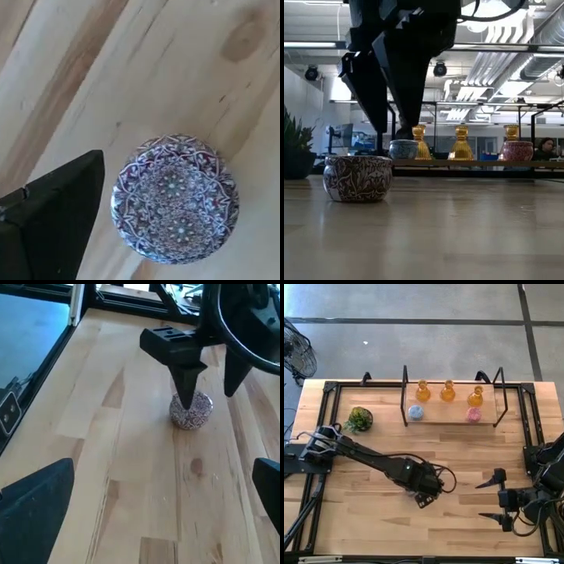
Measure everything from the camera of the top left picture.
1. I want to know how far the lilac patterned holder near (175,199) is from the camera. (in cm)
about 14.2 centimetres
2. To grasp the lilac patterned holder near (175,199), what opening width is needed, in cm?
about 6.1 centimetres
